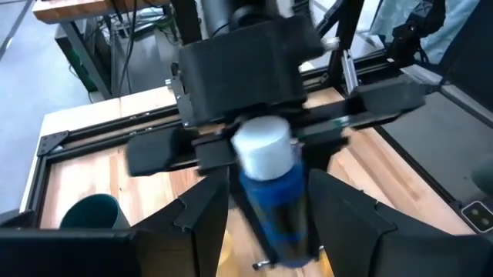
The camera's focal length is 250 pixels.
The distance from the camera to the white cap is 11.3 cm.
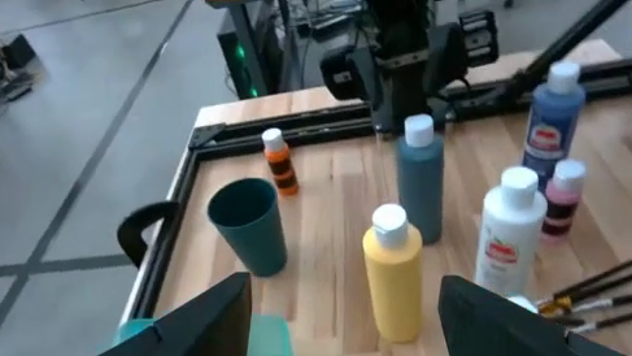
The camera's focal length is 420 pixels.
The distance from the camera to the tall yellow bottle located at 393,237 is 33.3 cm.
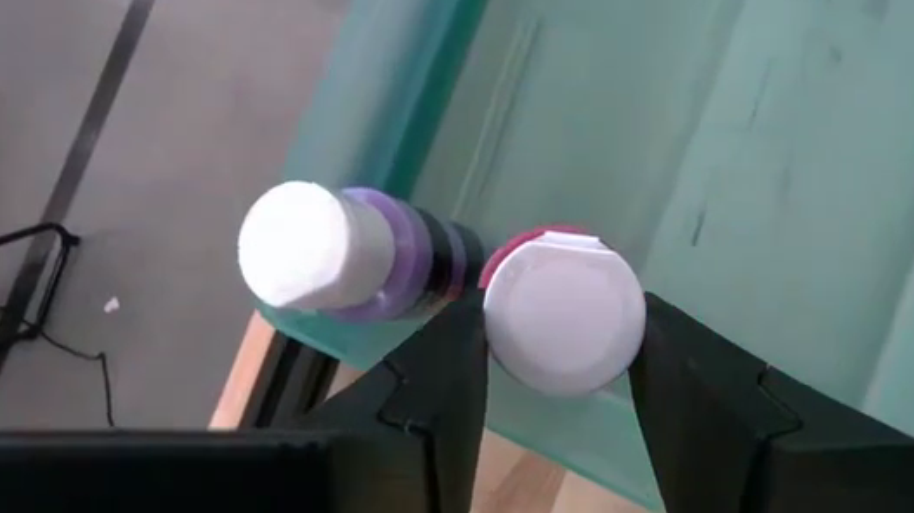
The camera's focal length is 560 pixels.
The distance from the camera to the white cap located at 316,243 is 11.0 cm.
